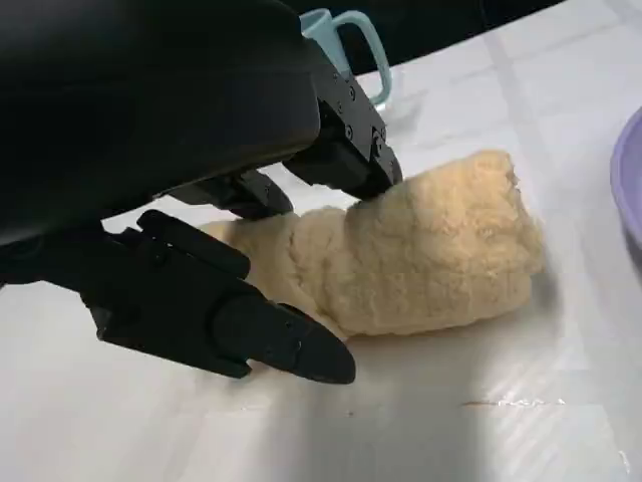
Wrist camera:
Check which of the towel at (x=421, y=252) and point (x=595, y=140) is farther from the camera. point (x=595, y=140)
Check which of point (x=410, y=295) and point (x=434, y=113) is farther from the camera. point (x=434, y=113)
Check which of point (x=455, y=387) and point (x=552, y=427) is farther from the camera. point (x=455, y=387)
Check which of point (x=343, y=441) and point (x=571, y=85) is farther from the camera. point (x=571, y=85)
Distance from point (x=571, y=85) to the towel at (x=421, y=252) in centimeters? roughly 20.9 cm
